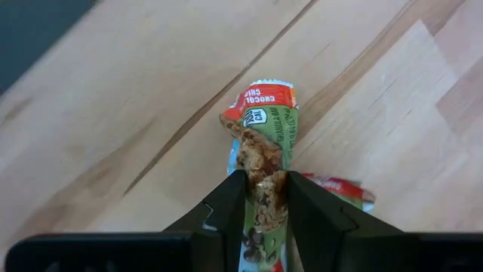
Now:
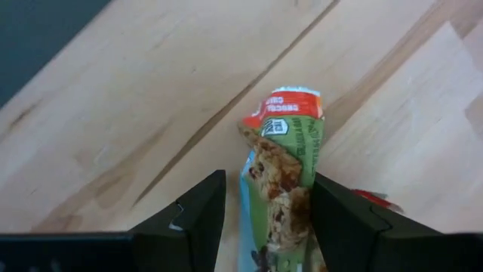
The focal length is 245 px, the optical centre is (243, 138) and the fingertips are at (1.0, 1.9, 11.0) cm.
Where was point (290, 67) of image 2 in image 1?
[271, 63]
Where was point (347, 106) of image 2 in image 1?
[325, 100]
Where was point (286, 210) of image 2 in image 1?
[270, 192]
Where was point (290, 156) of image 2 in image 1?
[271, 142]
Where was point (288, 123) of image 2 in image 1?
[267, 113]
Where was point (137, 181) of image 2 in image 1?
[126, 172]
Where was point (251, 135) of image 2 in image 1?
[234, 126]
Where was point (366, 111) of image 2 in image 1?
[343, 105]
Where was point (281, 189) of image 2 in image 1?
[264, 173]
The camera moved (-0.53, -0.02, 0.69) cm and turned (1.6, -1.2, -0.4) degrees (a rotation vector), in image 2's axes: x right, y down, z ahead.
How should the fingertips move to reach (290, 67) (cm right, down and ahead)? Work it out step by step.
In image 1: (271, 63)
Lens distortion: small
Corrected for the turn = (271, 63) rotated by (-1.6, 1.2, 0.4) degrees = (276, 70)
Parallax in x = 276 − 290 = -14 px
Pixels from centre = 276 − 243 = 33 px
Depth = (focal length × move right − pixels from centre × move ahead) / parallax = (245 × (-0.53) − 33 × 0.69) / (-14) = (-129.85 − 22.77) / (-14) = -152.62 / (-14) = 10.9 cm
Right of the camera = (x − centre x) × depth / focal length = (290 − 243) × 10.9 / 245 = 2.1 cm
Down from the camera = (y − centre y) × depth / focal length = (67 − 138) × 10.9 / 245 = -3.2 cm
Offset = (right, down, depth) − fingertips = (2.1, -3.2, 10.9) − (1.0, 1.9, 11.0) = (1.1, -5.1, -0.1) cm
Is that point where the fingertips would close? no
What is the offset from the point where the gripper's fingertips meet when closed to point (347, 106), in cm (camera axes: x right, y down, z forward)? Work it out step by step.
In image 1: (325, 100)
Lens distortion: small
Corrected for the turn = (325, 100) rotated by (-1.6, 1.2, 0.4) degrees = (331, 107)
Parallax in x = 331 − 347 = -16 px
Pixels from centre = 331 − 243 = 88 px
Depth = (focal length × move right − pixels from centre × move ahead) / parallax = (245 × (-0.53) − 88 × 0.69) / (-16) = (-129.85 − 60.72) / (-16) = -190.57 / (-16) = 11.9 cm
Right of the camera = (x − centre x) × depth / focal length = (347 − 243) × 11.9 / 245 = 5.1 cm
Down from the camera = (y − centre y) × depth / focal length = (106 − 138) × 11.9 / 245 = -1.6 cm
Offset = (right, down, depth) − fingertips = (5.1, -1.6, 11.9) − (1.0, 1.9, 11.0) = (4.1, -3.5, 0.9) cm
Is that point where the fingertips would close? no
